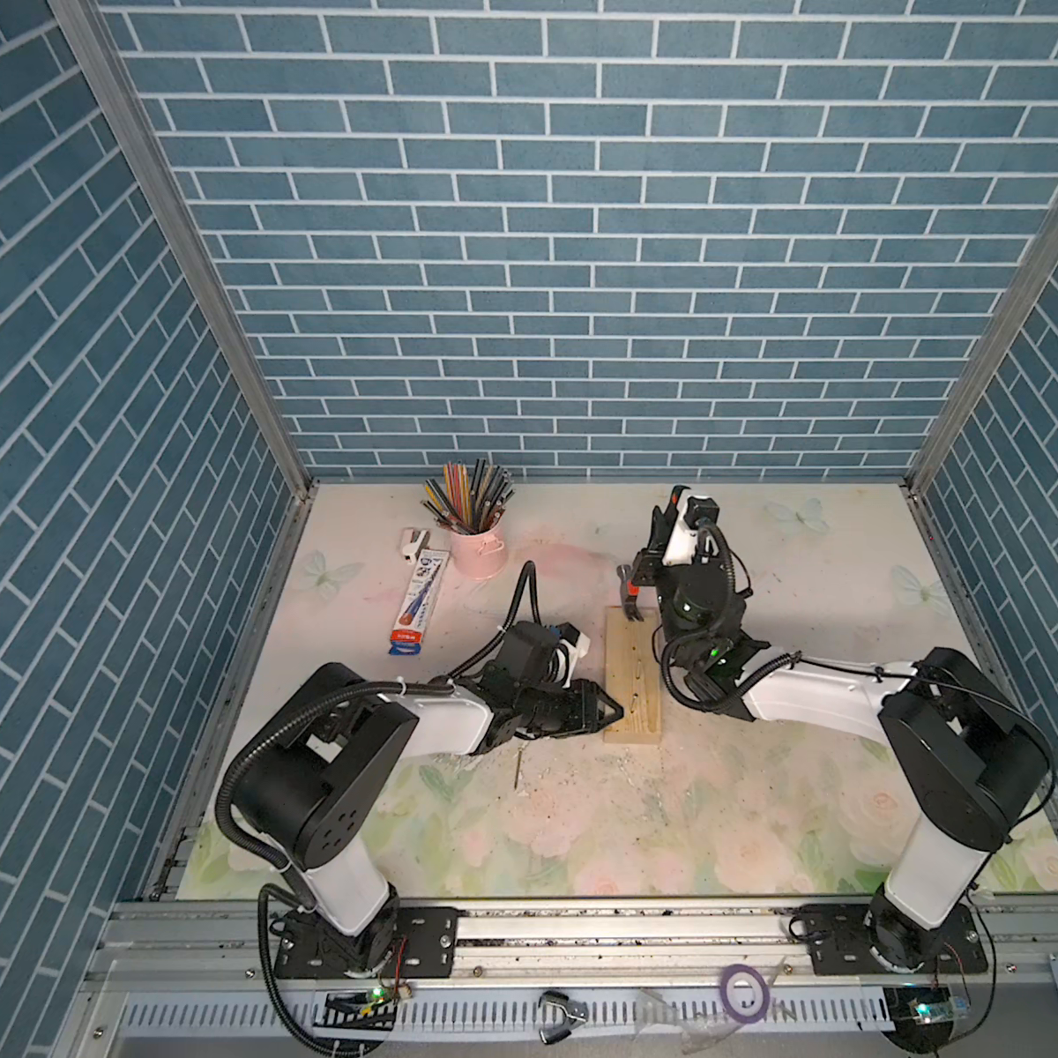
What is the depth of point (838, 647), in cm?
101.3
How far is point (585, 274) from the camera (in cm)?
95.3
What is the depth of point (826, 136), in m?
0.815
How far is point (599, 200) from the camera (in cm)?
87.2
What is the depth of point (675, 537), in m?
0.747
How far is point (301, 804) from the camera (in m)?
0.460
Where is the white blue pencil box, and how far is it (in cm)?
(409, 629), 100.9 cm
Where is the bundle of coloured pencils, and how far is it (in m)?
(462, 499), 1.044 m
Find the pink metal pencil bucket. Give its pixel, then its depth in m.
(477, 556), 1.032 m
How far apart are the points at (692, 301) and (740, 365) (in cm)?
14.7
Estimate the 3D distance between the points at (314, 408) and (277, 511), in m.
0.210
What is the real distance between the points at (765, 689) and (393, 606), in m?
0.646
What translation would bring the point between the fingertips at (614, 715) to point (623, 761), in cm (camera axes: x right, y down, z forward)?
1.3, 6.0, -1.2
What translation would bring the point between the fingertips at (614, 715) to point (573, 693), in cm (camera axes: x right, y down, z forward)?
-5.5, -4.8, -7.3
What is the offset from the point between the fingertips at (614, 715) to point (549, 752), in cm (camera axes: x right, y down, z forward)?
-9.0, 5.3, 0.3
